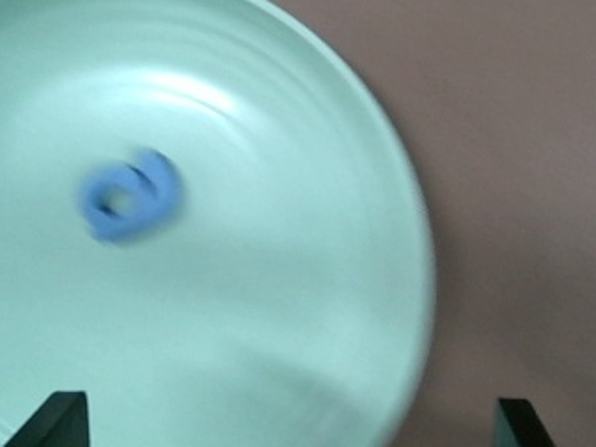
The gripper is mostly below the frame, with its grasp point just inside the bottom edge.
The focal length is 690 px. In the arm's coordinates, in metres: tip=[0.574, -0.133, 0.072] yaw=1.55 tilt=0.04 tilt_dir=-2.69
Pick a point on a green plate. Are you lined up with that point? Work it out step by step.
Green plate: at (245, 339)
Where the gripper would land: (309, 339)
Offset right in the picture ≈ -0.022 m
Offset up in the picture ≈ 0.001 m
Picture right, in the arm's axes = (cos(yaw), sin(yaw)) = (cos(1.55), sin(1.55)) = (0.021, 1.000)
Picture up, in the arm's axes = (-sin(yaw), cos(yaw)) = (-1.000, 0.021)
Move = offset right * picture right + offset up * picture up = -0.022 * (0.021, 1.000) + 0.001 * (-1.000, 0.021) = (-0.001, -0.022) m
Goal = tip + move = (0.574, -0.133) + (-0.001, -0.022) = (0.573, -0.155) m
Length of the move = sqrt((-0.001)^2 + (-0.022)^2) = 0.022 m
Lined up (within 0.02 m)? 0.022 >= 0.02, so no
